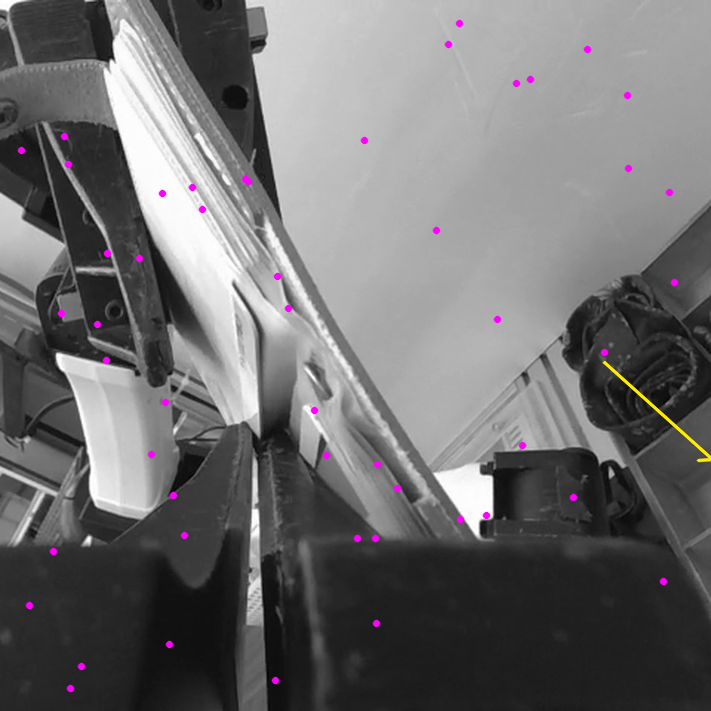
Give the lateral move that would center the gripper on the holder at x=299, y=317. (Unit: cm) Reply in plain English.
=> The lateral move that lines the hand up with the holder at x=299, y=317 is 0.9 cm to the right.
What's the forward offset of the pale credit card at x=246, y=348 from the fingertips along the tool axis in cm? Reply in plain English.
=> The axial distance from the jaws to the pale credit card at x=246, y=348 is 0.6 cm.
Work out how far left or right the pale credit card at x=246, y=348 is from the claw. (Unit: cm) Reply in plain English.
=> Measured left/right from the fingertips, the pale credit card at x=246, y=348 sits 0.1 cm to the left.
